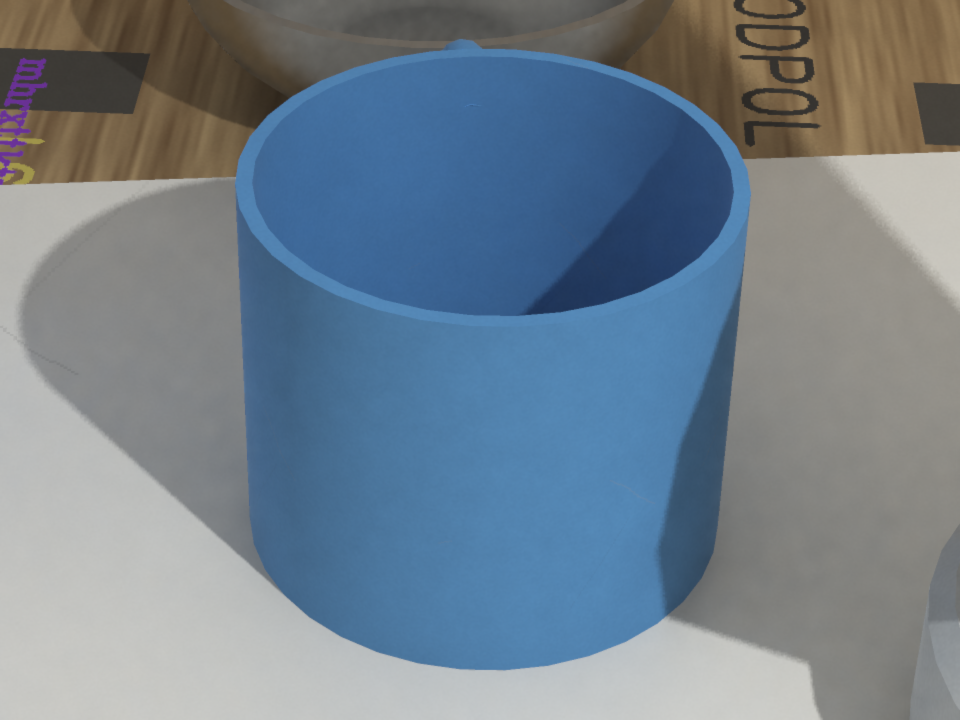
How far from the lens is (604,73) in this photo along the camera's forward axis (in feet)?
1.571

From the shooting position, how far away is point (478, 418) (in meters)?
0.424

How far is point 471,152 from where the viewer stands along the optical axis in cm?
49.6

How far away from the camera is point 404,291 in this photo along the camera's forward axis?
512 millimetres

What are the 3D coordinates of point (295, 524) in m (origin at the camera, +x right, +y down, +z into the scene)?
(-0.033, 0.030, 0.459)

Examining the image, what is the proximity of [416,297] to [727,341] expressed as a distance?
3.41 inches

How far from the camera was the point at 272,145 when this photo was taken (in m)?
0.461

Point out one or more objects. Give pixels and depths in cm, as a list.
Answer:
- mug (484, 422): 42.4 cm

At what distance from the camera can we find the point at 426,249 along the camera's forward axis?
0.507 metres

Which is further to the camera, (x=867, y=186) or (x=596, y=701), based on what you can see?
(x=867, y=186)

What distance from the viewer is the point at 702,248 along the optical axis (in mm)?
475

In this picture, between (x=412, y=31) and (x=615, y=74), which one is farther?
(x=412, y=31)

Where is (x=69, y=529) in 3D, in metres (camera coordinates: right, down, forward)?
(-0.079, 0.033, 0.487)

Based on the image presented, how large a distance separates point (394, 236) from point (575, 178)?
38 mm

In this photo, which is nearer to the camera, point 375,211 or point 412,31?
point 375,211

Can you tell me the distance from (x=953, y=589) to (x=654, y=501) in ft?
0.182

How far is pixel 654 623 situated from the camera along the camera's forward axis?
46.8 cm
